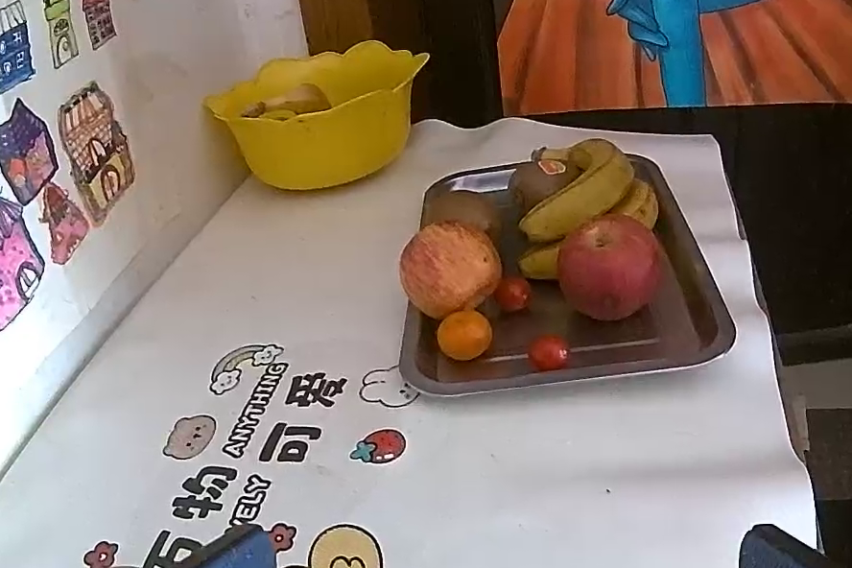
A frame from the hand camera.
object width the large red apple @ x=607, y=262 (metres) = 0.064
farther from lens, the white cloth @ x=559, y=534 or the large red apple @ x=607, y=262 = large red apple
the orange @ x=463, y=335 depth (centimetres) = 43.5
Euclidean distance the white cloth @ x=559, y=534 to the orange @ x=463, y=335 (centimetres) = 14.9
